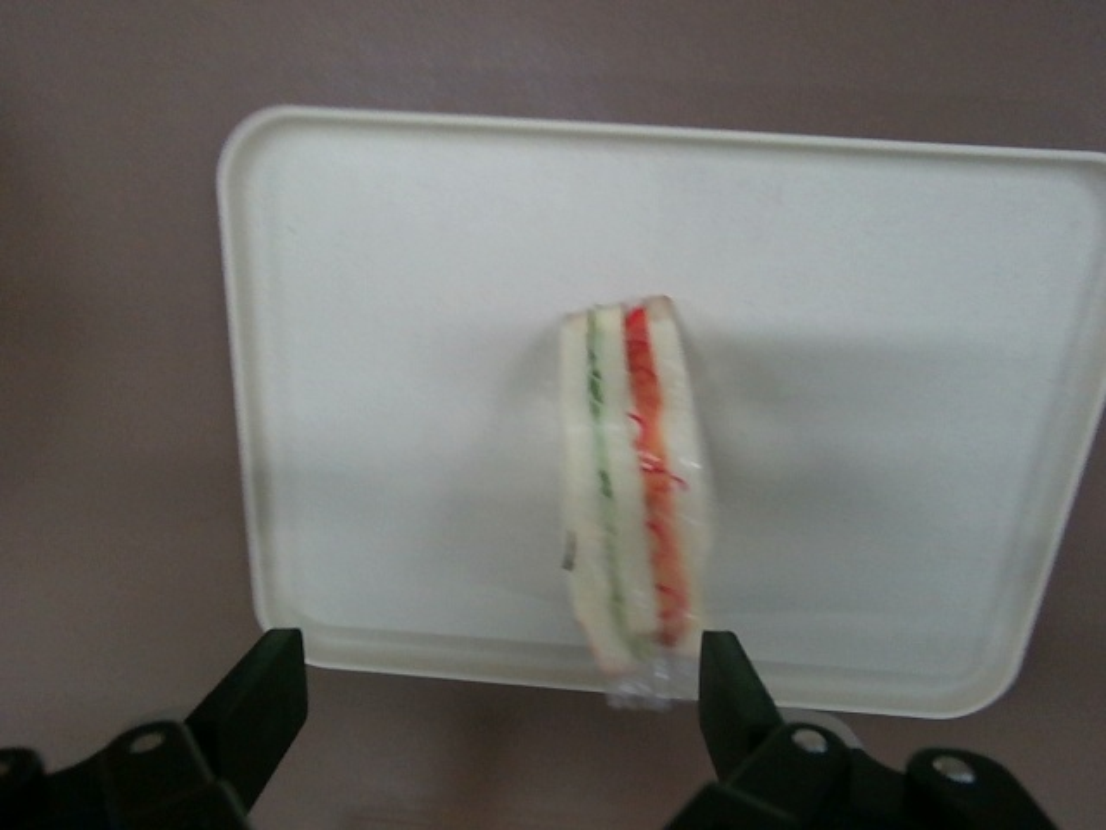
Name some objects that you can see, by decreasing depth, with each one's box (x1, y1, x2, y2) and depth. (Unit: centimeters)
white plastic tray: [218, 107, 1106, 716], 28.9 cm
wrapped sandwich: [560, 297, 712, 688], 24.1 cm

